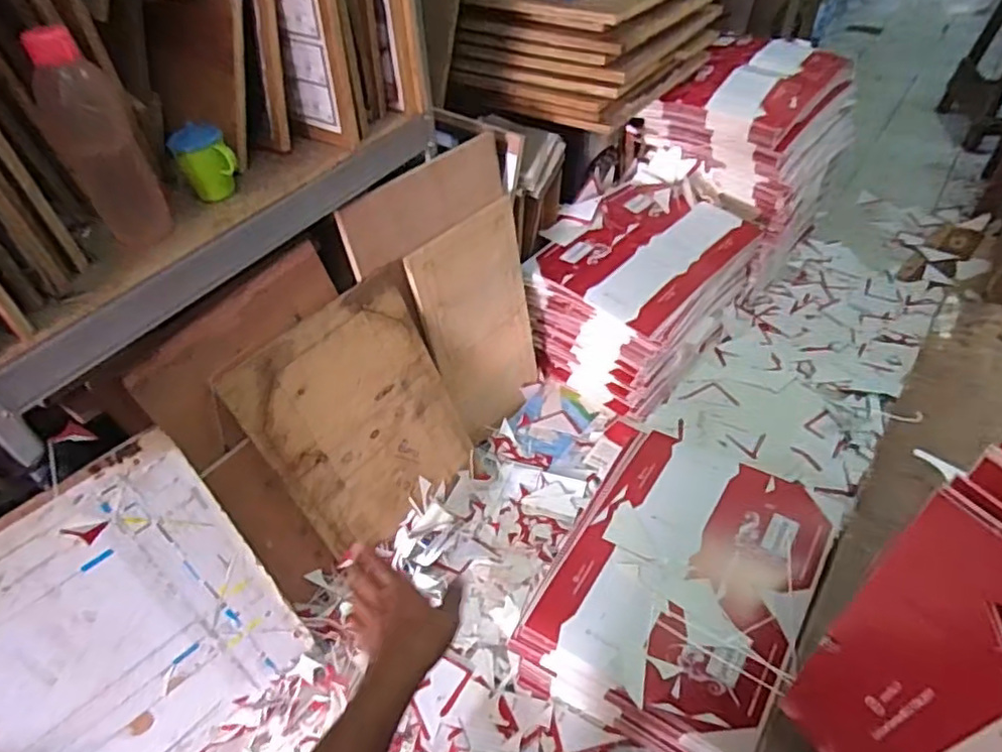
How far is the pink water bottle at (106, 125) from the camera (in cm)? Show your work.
Edge pixels: (38, 26), (149, 247)
Real span ≈ 32.9 cm
Apparent span = √((149 - 38)² + (247 - 26)²) = 247 px
Focal length ≈ 630 px
Depth = focal length · real span / apparent span = 630 · 32.9 / 247 = 83.9 cm
